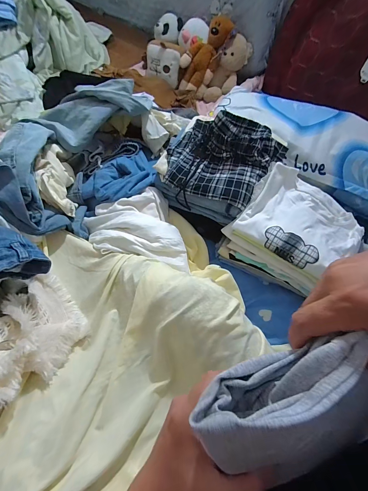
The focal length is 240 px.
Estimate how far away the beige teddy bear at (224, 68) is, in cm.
106.2
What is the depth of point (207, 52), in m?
0.969
